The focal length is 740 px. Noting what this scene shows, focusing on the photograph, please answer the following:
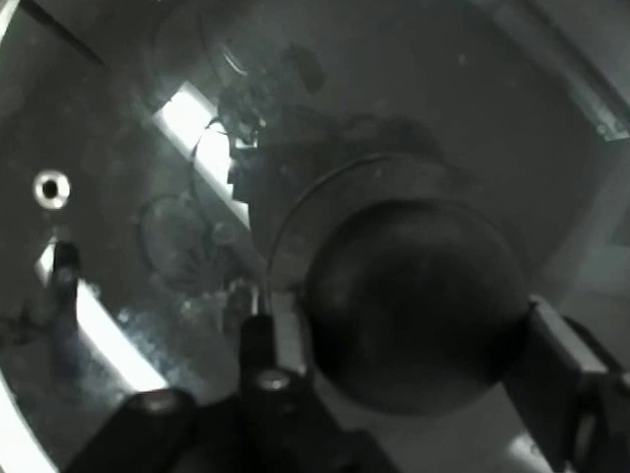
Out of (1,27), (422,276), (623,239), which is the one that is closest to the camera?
(422,276)

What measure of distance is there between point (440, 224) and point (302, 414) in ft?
0.196

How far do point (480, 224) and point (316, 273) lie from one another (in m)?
0.037

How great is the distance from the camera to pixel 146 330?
22.0cm

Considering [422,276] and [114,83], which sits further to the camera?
[114,83]

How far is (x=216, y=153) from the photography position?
0.714 ft

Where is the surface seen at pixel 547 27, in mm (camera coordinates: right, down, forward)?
(68, -62, 227)

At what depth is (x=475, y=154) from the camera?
229 millimetres

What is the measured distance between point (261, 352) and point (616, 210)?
5.73 inches

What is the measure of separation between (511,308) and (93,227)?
0.123 meters

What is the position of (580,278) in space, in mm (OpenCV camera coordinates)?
(82, 13, 237)

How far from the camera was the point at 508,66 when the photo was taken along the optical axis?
8.96 inches

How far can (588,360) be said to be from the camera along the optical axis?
0.140m

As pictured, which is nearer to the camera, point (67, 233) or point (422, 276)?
point (422, 276)

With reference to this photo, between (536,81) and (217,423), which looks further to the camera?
(536,81)

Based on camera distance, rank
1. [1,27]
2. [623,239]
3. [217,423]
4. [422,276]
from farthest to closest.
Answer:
1. [623,239]
2. [1,27]
3. [422,276]
4. [217,423]

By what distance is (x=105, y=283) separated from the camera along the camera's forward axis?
0.218 meters

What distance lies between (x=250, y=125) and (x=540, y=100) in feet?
0.288

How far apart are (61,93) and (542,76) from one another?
0.142m

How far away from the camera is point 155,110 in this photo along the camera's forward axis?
21.6 centimetres

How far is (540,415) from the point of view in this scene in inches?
5.93

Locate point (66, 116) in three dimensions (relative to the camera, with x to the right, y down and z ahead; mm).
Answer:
(-73, -35, 214)

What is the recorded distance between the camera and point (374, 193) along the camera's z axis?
17.1 cm
